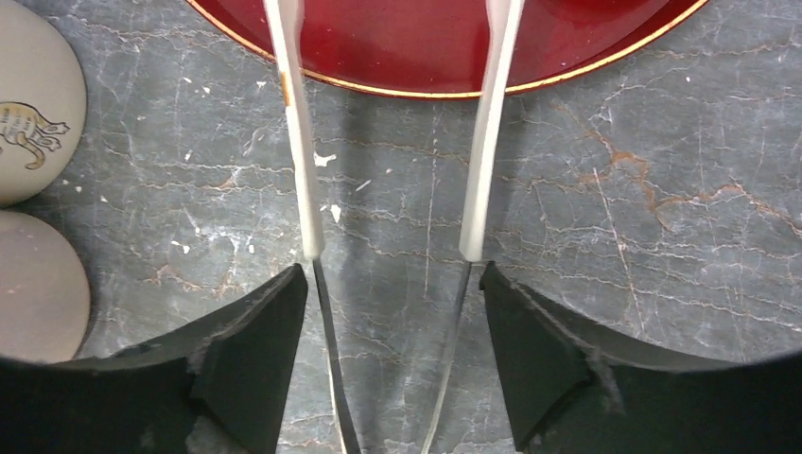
The red tray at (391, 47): how far in front of the fingers, along the direction the hand points? (Unit: centimeters) Answer in JSON.
=> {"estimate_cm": 9.8}
Would the tool's pointing direction hit within 2 cm of the red tray? Answer in JSON.
=> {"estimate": false}
